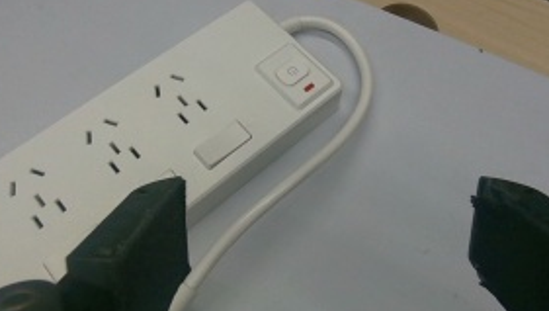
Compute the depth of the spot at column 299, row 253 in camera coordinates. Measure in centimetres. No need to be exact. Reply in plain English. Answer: The spot at column 299, row 253 sits 22 cm from the camera.
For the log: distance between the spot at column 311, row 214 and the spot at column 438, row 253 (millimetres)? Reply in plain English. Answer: Between the spot at column 311, row 214 and the spot at column 438, row 253, the distance is 72 mm.
